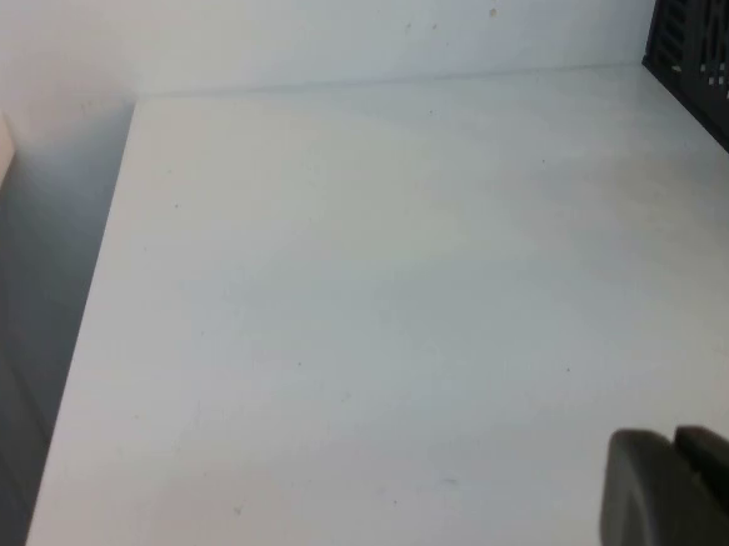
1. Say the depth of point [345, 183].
46.7 cm.
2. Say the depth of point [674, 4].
53.7 cm.
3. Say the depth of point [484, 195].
44.9 cm.
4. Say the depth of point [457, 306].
37.1 cm.
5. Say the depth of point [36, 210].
60.5 cm.
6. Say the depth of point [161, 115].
54.4 cm.
